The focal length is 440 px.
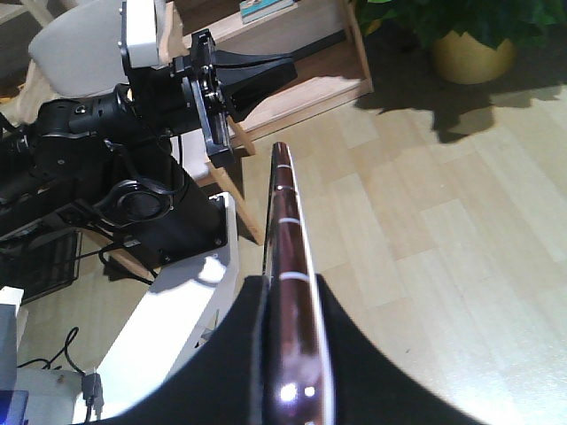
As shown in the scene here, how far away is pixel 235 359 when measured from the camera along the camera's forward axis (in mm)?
75

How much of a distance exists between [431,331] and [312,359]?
118.6 cm

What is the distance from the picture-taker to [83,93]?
1427mm

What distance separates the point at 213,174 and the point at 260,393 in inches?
45.32

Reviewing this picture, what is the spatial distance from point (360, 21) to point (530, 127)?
2.083ft

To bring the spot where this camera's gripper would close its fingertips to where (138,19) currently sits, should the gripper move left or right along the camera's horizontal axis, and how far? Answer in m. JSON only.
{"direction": "left", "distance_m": 0.114}

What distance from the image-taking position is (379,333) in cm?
119.9

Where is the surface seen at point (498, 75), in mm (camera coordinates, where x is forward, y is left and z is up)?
(1552, -738, 422)

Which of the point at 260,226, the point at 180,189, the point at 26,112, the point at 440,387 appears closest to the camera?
the point at 180,189

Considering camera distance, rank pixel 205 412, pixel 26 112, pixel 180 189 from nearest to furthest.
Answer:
pixel 205 412 → pixel 180 189 → pixel 26 112

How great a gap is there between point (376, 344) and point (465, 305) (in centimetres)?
25.6

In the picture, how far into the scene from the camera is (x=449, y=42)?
58.26 inches

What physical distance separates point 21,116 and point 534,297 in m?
1.46

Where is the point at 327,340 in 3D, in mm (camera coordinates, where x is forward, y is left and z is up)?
(83, -8, -27)

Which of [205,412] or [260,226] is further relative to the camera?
[260,226]

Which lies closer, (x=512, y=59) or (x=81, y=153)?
(x=81, y=153)

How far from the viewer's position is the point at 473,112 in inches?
59.95

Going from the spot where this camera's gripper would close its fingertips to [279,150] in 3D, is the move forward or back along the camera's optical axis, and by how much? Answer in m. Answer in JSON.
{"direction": "forward", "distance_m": 0.069}

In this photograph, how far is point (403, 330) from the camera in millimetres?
1180

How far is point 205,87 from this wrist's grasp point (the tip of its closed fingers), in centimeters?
30.0

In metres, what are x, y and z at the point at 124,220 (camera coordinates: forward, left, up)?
(0.470, 0.173, -0.026)

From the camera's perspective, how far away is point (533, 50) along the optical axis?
1.59 meters

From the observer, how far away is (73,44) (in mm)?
1336

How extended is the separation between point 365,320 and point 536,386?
1.386ft

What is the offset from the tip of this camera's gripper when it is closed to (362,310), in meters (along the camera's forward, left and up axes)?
(1.131, -0.216, -0.294)

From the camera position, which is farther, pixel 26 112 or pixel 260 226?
pixel 260 226

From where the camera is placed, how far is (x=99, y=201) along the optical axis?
437mm
